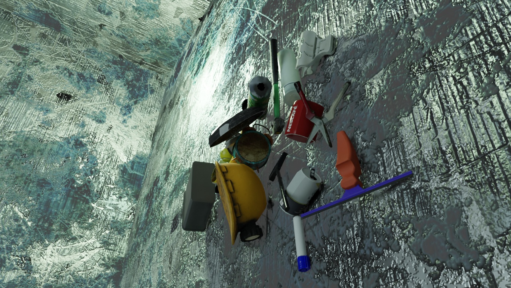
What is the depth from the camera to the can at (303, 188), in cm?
91.3
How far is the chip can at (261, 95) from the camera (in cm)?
119.0
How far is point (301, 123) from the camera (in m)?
0.965
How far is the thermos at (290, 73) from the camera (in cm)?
117.8
